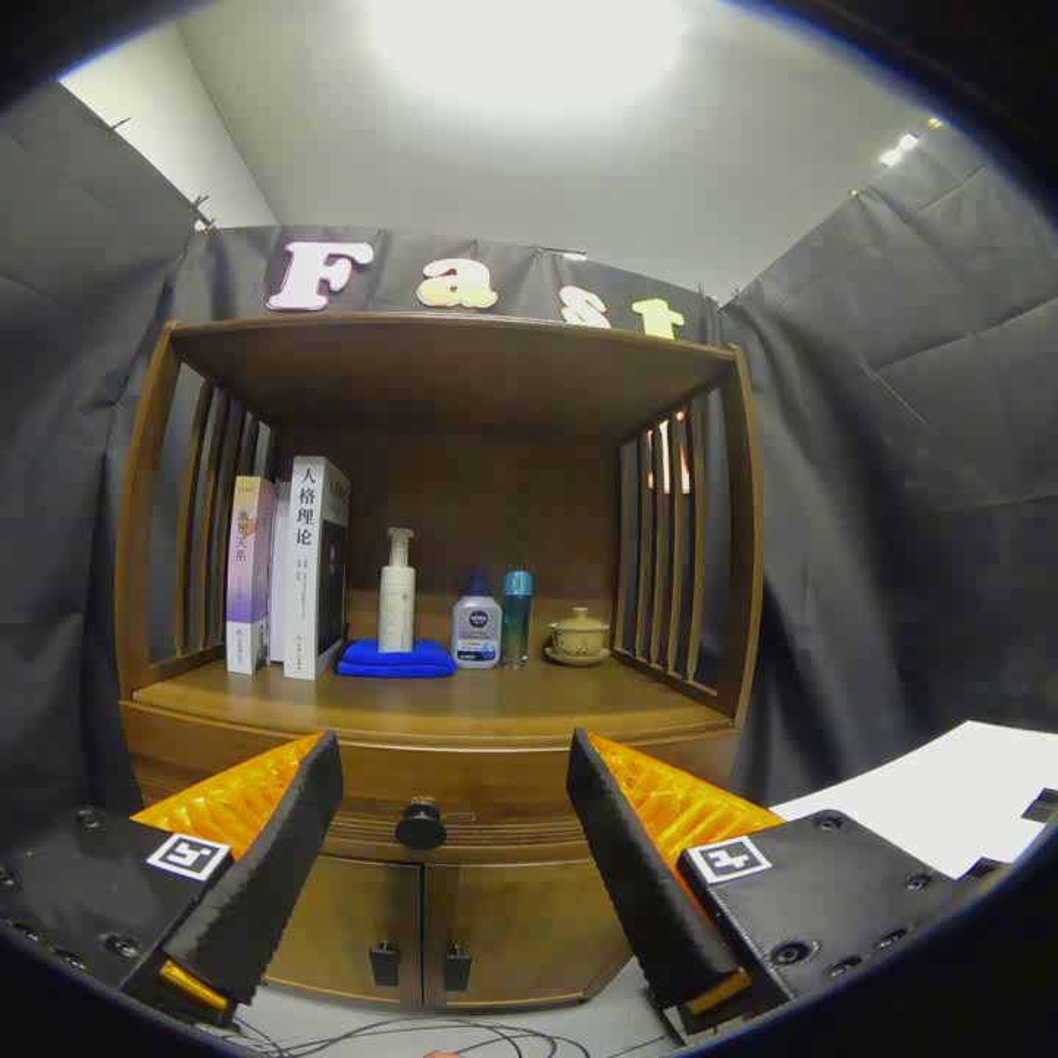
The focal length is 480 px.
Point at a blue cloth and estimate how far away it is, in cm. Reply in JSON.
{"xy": [422, 663], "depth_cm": 52.9}
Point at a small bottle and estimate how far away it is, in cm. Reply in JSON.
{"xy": [520, 585], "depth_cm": 59.8}
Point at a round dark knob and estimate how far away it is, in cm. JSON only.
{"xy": [422, 832], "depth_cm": 28.3}
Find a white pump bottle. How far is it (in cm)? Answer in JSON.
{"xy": [396, 575], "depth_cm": 58.8}
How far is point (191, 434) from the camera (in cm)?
44.4
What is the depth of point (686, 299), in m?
1.537
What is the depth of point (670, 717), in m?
0.376
